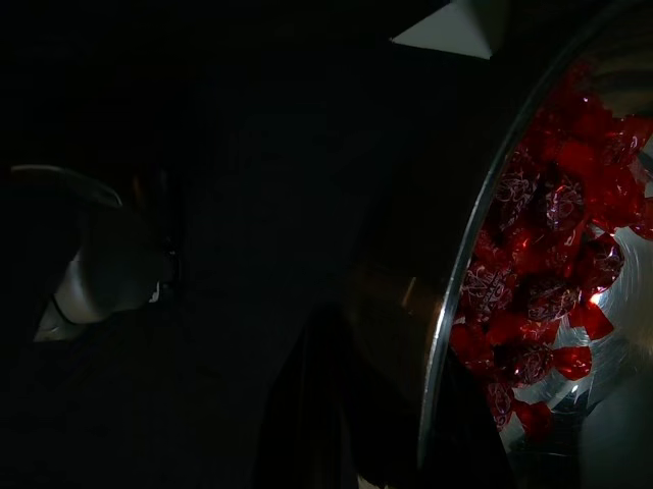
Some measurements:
### Find the depth of the point at (x=238, y=350). In millimeters, please.
367 mm

### Estimate the true distance between the point at (x=468, y=358) and the point at (x=222, y=255). In millimeters, please.
266 mm

### At what distance from the camera does the point at (x=624, y=121) appear, in millimeters?
135 mm

### Which is nearer to the camera, would you say: the point at (x=230, y=378) or the point at (x=468, y=358)?
the point at (x=468, y=358)

### Is the point at (x=530, y=153) out past 200 mm from the camera?
no

### Distance from the point at (x=230, y=378) to the point at (x=530, y=153), in millimeters?
319 mm

